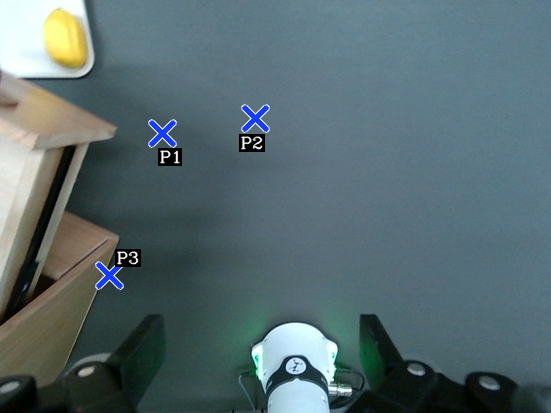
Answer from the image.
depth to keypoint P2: 0.599 meters
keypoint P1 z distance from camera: 0.602 meters
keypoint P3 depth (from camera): 0.696 meters
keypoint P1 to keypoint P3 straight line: 0.330 meters
